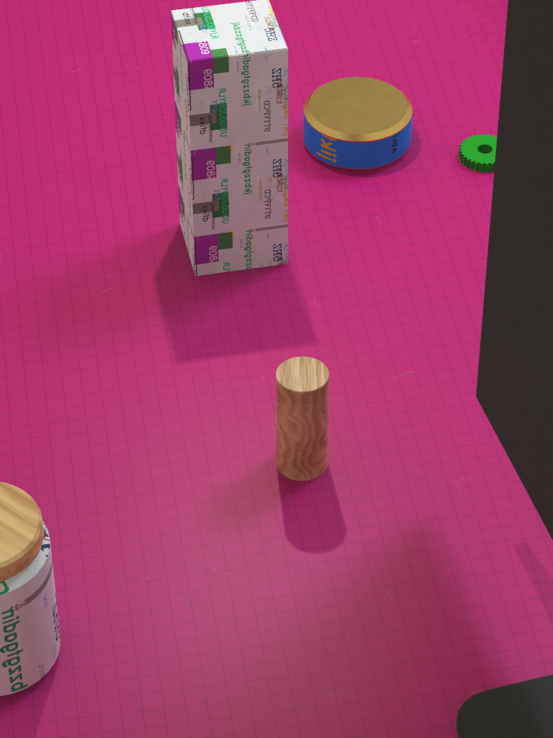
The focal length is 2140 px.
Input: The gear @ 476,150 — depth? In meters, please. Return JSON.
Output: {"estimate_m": 1.67}
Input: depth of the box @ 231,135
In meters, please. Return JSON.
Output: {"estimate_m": 1.49}
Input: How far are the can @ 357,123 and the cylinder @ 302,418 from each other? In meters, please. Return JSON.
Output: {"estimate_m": 0.36}
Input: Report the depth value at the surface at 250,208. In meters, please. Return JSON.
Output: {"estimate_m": 1.54}
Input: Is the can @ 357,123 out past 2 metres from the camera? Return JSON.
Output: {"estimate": false}
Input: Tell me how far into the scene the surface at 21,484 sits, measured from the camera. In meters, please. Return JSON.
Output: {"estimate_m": 1.41}
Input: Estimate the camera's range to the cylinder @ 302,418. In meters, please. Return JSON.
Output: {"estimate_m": 1.37}
